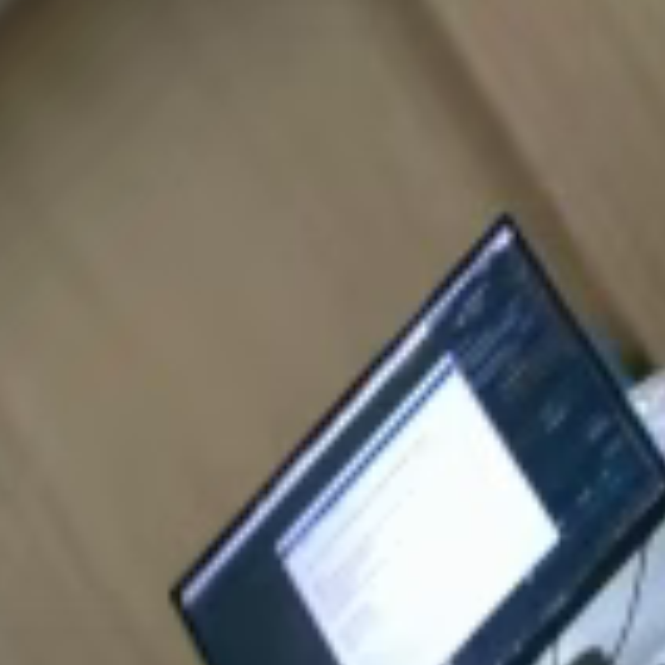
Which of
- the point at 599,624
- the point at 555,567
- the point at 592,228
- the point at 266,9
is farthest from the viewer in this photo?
the point at 266,9

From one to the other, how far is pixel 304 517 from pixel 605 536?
0.358 m

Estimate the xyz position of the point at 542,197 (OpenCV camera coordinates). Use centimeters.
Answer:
(66.9, -32.4, 267.1)

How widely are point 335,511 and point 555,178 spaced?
1.673 meters

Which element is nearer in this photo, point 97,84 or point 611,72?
point 611,72

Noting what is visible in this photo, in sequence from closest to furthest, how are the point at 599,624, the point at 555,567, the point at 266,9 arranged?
the point at 555,567
the point at 599,624
the point at 266,9

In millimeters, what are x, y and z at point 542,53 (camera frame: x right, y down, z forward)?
(636, -640, 2530)

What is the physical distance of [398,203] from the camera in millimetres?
2749

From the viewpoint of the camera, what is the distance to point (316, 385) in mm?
2765

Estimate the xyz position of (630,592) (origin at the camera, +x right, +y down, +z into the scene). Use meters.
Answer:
(0.389, 0.258, 1.088)

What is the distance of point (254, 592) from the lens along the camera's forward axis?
1073 mm

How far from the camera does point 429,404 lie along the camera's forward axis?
1.028m

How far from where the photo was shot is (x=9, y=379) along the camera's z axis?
2913 mm

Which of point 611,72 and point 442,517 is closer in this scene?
point 442,517

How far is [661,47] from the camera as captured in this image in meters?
2.489

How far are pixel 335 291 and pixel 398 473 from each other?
5.738ft

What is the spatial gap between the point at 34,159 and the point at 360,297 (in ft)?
3.614

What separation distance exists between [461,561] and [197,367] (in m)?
1.905

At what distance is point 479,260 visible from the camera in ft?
3.343

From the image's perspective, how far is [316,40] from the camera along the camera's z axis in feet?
9.148

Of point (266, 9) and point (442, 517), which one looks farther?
point (266, 9)

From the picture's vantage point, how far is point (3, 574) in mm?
2881

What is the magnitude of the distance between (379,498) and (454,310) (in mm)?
191
